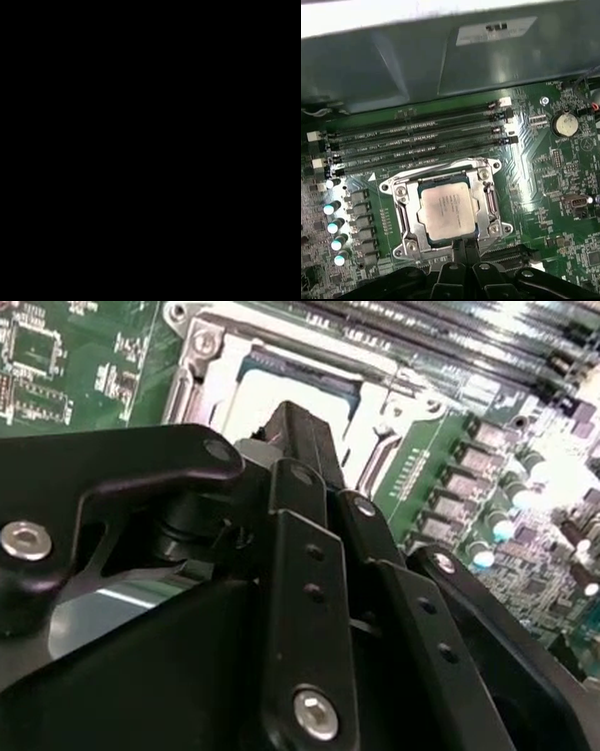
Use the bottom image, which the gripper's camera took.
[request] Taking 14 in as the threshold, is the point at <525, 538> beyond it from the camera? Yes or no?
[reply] no
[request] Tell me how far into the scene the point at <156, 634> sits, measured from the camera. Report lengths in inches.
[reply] 3.0 in
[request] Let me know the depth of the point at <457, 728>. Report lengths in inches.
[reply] 3.0 in
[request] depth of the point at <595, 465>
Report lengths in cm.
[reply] 21.6 cm
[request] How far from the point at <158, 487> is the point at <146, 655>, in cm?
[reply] 3.5 cm
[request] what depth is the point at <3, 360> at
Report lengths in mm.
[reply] 193 mm
